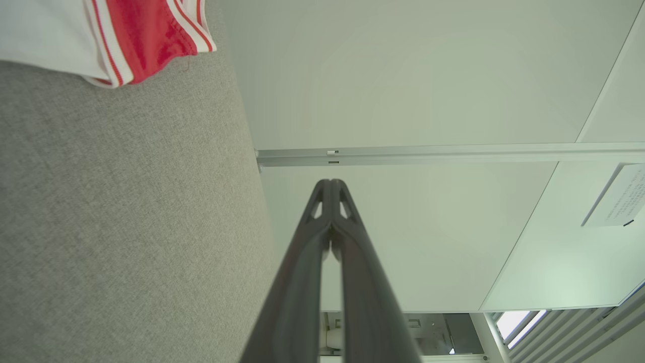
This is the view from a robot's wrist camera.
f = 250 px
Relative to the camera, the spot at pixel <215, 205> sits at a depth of 25.5 cm.
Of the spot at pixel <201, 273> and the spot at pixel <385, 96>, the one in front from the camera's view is the spot at pixel <201, 273>.
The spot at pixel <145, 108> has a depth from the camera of 16.5 cm.
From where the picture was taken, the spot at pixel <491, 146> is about 69.1 cm away.
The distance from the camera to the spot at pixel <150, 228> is 16.8 cm.
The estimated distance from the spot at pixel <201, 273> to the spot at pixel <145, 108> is 15.0 cm.
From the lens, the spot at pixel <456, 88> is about 60.8 cm away.
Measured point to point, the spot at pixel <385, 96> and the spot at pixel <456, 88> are 17.2 cm apart.
